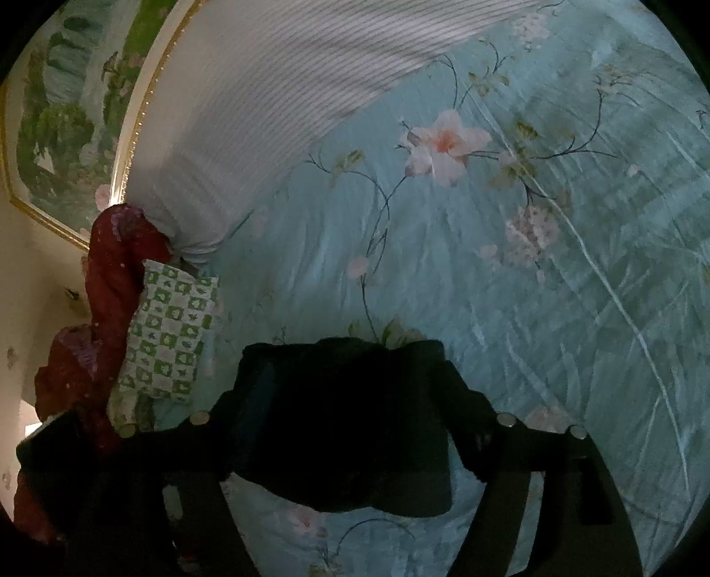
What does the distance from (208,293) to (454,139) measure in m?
0.584

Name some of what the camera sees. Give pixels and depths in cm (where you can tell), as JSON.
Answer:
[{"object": "pants", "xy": [345, 416]}, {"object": "green-and-white checked pillow", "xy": [171, 329], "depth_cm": 53.7}, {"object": "framed landscape painting", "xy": [67, 120]}, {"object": "white striped sheet", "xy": [276, 111], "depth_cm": 36.0}]

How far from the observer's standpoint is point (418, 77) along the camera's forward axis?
0.926ft

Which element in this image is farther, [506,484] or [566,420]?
[566,420]

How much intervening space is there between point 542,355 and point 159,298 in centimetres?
69.9

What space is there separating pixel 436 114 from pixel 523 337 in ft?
0.865

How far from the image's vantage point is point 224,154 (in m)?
0.420

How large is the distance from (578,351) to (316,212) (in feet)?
1.125

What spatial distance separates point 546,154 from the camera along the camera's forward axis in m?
0.168

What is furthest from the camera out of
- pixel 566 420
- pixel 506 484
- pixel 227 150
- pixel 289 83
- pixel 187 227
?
pixel 187 227

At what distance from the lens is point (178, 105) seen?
32.9 centimetres

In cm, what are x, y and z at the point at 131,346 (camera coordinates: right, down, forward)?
(-52.2, 13.1, 48.6)

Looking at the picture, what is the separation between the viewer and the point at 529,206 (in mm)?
182

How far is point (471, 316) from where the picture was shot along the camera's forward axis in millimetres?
189

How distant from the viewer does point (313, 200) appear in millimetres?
380

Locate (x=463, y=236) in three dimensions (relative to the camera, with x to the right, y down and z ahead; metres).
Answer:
(0.095, -0.047, 0.219)

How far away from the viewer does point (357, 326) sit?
0.865 ft

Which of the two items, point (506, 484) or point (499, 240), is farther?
point (499, 240)
